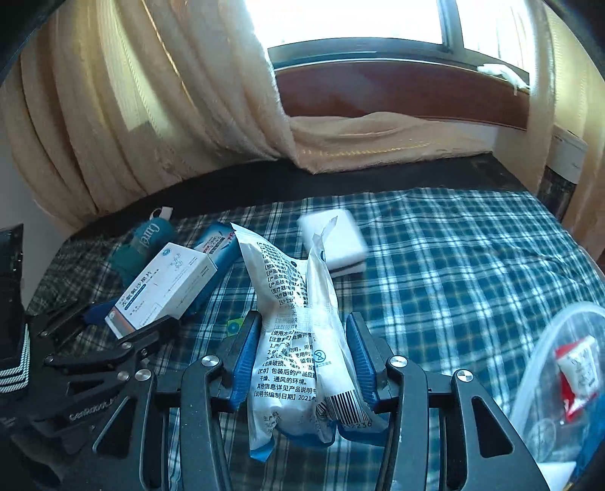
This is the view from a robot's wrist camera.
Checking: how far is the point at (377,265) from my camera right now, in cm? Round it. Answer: About 20 cm
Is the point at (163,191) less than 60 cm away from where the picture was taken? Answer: Yep
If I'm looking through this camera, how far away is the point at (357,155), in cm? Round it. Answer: About 32 cm
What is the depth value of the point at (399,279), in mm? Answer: About 183 mm
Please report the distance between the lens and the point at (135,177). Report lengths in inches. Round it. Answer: About 15 in
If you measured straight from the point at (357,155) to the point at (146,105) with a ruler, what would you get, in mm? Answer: About 353 mm
